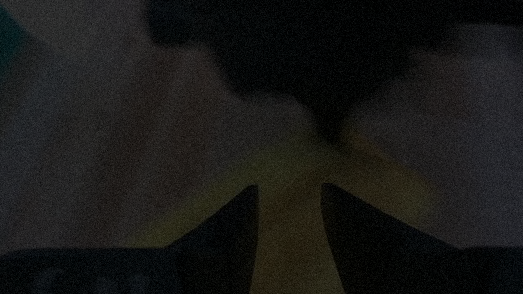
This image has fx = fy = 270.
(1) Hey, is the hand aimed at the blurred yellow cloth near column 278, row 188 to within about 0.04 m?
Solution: Yes
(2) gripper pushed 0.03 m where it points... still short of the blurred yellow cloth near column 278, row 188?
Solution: Yes
